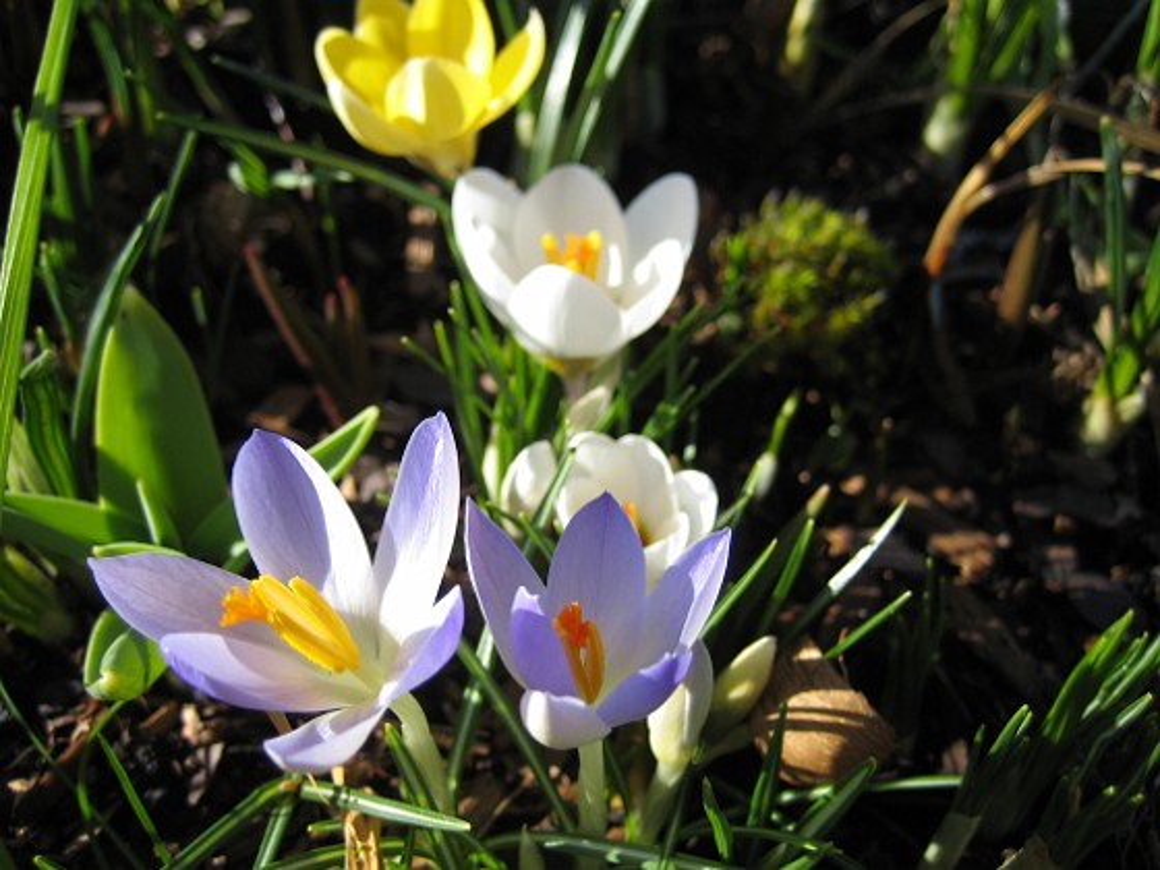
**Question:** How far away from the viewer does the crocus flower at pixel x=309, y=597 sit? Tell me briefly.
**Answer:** Approximately 24.0 centimetres.

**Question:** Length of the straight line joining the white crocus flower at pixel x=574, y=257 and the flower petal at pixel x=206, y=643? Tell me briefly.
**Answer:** Close to 10.8 centimetres.

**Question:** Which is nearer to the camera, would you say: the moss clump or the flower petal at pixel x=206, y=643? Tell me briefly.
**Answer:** Should be the flower petal.

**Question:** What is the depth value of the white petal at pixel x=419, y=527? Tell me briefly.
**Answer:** Estimated at 24.5 centimetres.

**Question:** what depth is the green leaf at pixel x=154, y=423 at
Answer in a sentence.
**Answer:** It's about 30.3 centimetres away.

